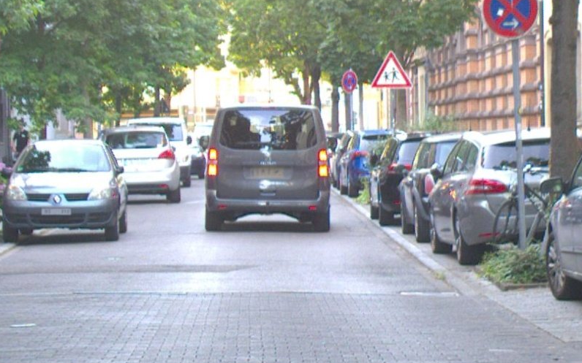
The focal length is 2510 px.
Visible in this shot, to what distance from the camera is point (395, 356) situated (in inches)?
631

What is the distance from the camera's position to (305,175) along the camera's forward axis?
3601 centimetres

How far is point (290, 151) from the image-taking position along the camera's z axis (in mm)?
36167

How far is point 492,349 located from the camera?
55.1 feet

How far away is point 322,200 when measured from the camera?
119 feet

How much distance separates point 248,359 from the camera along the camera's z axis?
50.6 ft

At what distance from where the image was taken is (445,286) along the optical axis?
2461cm
